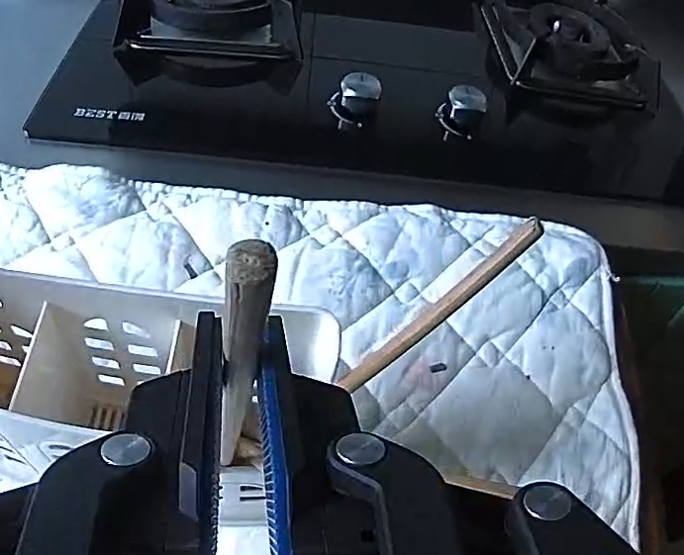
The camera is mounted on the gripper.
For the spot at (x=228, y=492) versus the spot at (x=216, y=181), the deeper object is the spot at (x=216, y=181).
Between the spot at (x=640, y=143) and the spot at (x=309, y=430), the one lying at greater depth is the spot at (x=640, y=143).
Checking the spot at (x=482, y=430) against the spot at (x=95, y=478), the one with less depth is the spot at (x=95, y=478).
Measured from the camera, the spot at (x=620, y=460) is 37.0 cm away.
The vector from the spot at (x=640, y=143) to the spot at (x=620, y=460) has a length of 40.0 cm.
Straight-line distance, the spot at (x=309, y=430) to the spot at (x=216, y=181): 44.1 cm.
